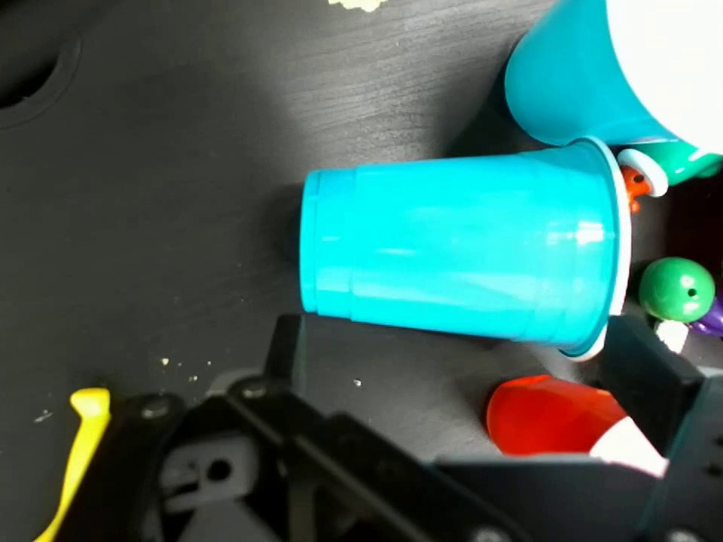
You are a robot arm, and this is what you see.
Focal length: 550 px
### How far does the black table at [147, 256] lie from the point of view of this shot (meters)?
0.266

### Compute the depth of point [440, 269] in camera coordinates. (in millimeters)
202

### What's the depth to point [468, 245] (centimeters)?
19.8

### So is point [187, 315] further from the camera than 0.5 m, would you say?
No.

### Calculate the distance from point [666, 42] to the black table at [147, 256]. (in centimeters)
22.7

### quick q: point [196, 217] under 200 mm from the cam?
No.

